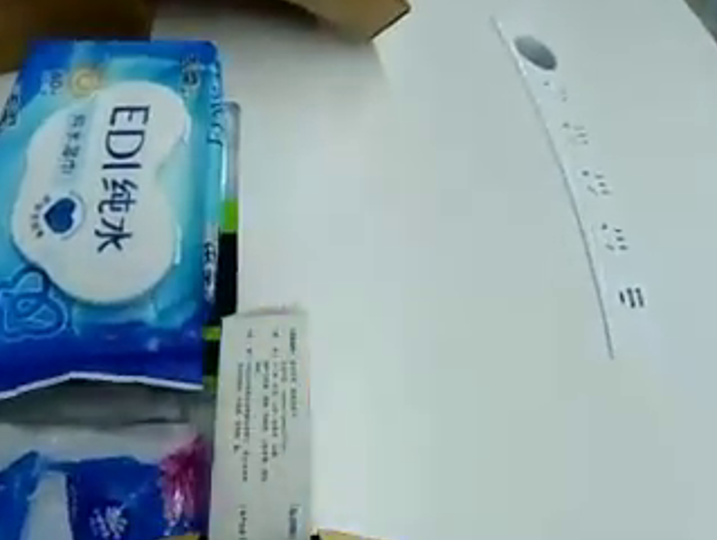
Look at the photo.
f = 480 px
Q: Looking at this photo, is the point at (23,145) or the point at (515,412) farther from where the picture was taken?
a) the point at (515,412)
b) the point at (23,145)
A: a)
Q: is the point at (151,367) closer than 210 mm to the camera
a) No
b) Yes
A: b)
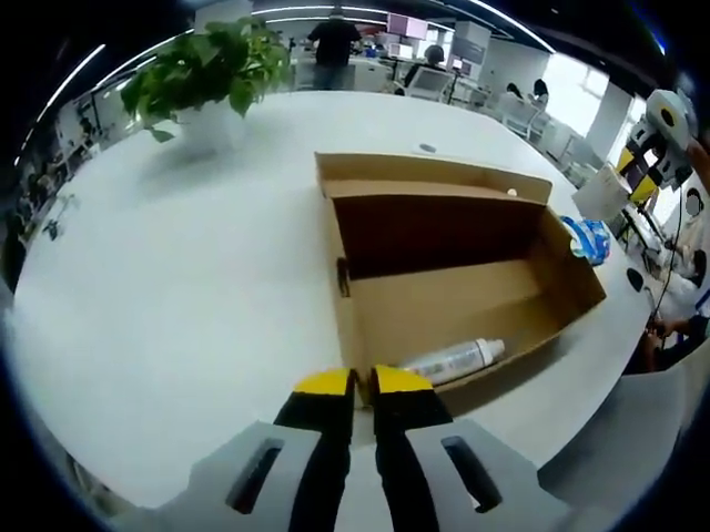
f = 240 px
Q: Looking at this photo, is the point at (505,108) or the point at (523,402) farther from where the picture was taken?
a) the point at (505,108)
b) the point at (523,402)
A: a)
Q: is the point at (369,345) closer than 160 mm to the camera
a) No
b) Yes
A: a)
